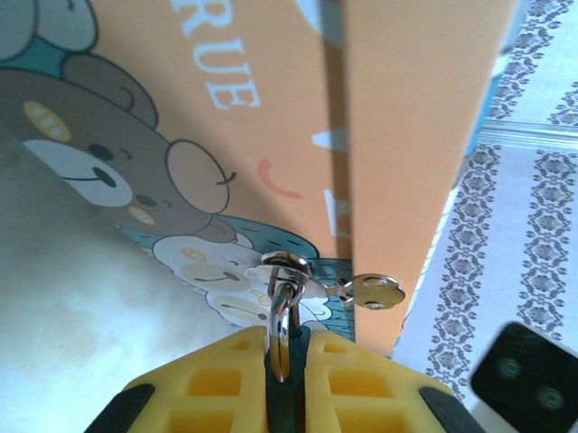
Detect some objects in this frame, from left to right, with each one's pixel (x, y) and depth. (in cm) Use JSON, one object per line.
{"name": "orange cartoon bear box", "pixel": [219, 136], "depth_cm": 5.2}
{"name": "black plastic part", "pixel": [529, 381], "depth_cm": 15.6}

